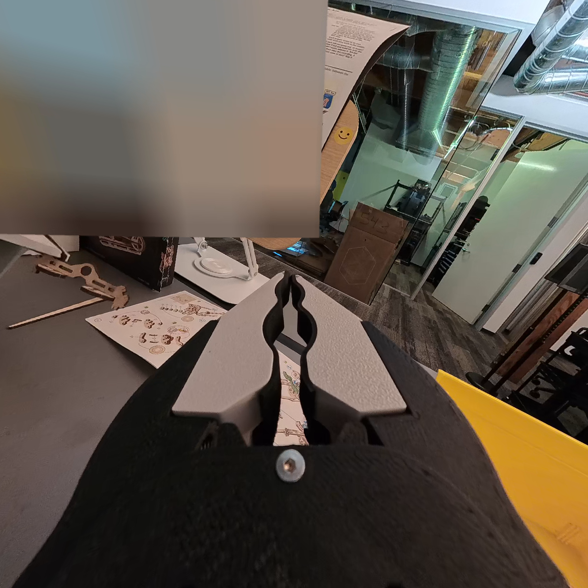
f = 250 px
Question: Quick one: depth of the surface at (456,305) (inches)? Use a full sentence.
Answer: The surface at (456,305) lies at roughly 150.7 in from the camera.

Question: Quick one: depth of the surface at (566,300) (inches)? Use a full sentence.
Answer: The surface at (566,300) lies at roughly 78.9 in from the camera.

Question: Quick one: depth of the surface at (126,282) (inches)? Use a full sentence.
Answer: The surface at (126,282) lies at roughly 14.4 in from the camera.

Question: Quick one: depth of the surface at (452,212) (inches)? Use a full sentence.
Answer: The surface at (452,212) lies at roughly 133.3 in from the camera.

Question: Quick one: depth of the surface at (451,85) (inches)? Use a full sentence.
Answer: The surface at (451,85) lies at roughly 136.0 in from the camera.

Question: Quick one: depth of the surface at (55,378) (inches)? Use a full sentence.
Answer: The surface at (55,378) lies at roughly 8.5 in from the camera.

